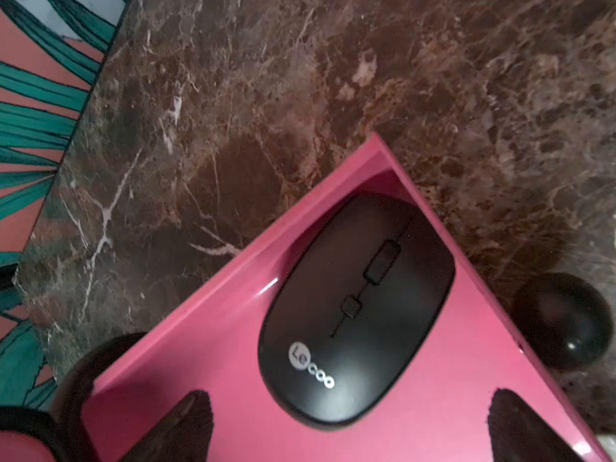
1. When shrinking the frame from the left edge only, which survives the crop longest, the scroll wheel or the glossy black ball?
the glossy black ball
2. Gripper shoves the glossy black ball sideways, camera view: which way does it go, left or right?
right
